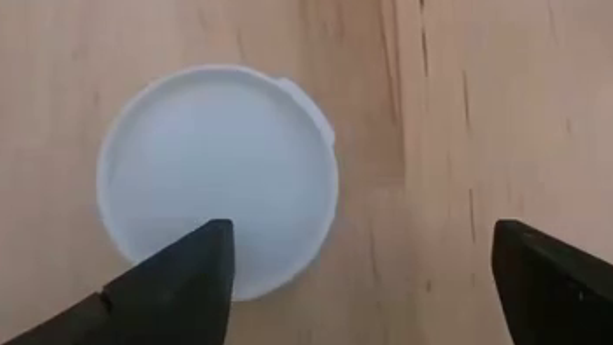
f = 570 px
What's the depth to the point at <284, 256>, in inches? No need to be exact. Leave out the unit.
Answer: 4
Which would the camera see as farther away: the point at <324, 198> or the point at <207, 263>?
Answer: point at <324, 198>
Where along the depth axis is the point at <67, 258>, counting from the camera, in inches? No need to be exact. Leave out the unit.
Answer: 4
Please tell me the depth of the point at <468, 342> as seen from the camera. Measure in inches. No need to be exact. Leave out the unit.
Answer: 5
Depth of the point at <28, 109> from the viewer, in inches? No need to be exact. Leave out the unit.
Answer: 4
